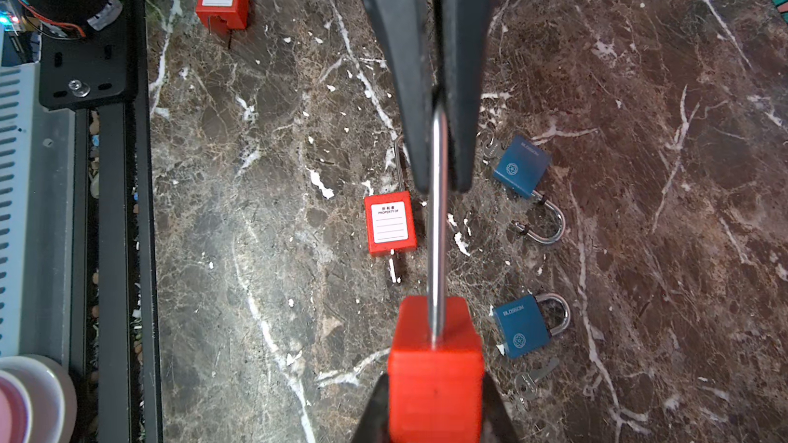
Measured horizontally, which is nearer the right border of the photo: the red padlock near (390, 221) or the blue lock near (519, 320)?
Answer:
the blue lock
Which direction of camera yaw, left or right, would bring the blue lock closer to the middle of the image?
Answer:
right
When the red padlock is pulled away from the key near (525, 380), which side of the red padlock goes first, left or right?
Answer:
left
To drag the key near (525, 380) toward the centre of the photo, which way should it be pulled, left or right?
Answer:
left
